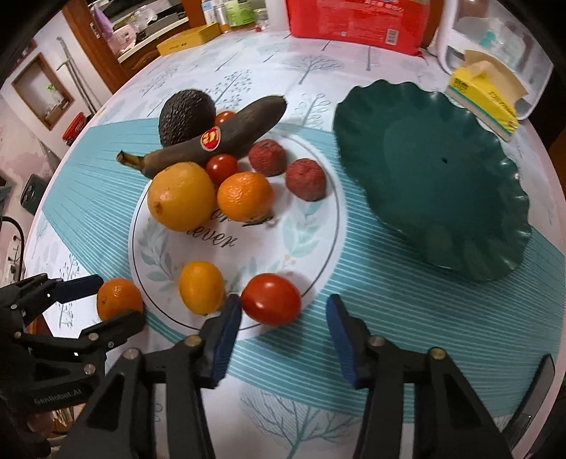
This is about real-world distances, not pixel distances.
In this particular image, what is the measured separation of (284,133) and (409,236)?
0.149 m

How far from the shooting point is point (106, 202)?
0.647ft

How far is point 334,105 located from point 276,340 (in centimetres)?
24.0

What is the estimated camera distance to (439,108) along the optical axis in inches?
6.93

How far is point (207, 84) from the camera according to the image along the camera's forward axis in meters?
0.253

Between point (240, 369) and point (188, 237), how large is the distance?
11.1 centimetres

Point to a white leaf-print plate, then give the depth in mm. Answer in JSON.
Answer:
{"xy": [318, 225], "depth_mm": 158}

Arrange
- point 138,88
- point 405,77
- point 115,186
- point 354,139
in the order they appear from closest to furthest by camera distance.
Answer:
1. point 354,139
2. point 115,186
3. point 405,77
4. point 138,88

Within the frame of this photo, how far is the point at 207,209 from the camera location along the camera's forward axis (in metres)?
0.148

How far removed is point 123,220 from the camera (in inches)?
7.20

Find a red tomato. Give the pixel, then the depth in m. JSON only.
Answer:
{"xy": [271, 298], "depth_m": 0.120}

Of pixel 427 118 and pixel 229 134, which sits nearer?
pixel 229 134

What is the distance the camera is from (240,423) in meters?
0.115

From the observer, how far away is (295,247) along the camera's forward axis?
15.5 cm

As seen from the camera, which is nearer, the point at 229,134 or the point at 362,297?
the point at 362,297

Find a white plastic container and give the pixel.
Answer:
(502, 45)

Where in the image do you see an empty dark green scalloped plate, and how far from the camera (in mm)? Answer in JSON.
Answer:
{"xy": [435, 184], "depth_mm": 154}

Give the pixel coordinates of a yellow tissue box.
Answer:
[485,95]

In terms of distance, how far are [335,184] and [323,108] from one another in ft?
0.351

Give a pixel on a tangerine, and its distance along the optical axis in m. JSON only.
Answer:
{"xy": [119, 298], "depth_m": 0.123}

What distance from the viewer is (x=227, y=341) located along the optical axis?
88 mm

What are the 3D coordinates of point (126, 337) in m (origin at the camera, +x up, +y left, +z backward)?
(-0.065, 0.109, -0.110)

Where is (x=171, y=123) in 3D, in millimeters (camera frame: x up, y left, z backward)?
(111, 104, -158)
